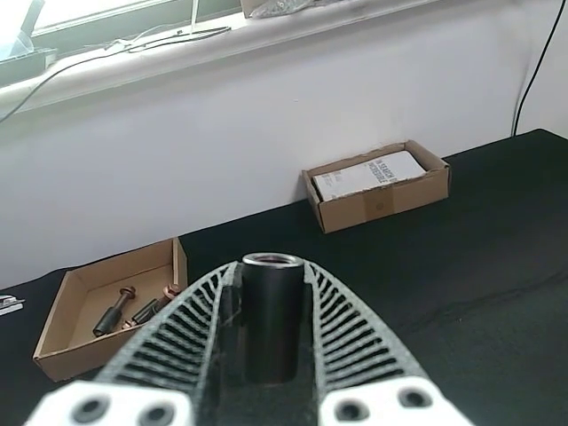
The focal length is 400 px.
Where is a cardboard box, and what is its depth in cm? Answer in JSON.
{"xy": [96, 289], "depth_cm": 54.3}
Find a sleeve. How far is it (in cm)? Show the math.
Position in the image: (272, 320)
Edge pixels: (242, 318), (302, 317)
Size in pixels = sqrt((302 - 242)^2 + (318 - 317)^2) = 60 px
Real size ≈ 1.8 cm
Depth = focal length * real size / size in pixels = 400 * 1.8 / 60 = 12.0 cm
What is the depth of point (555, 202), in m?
0.501
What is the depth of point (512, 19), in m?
0.574
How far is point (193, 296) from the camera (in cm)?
11.1
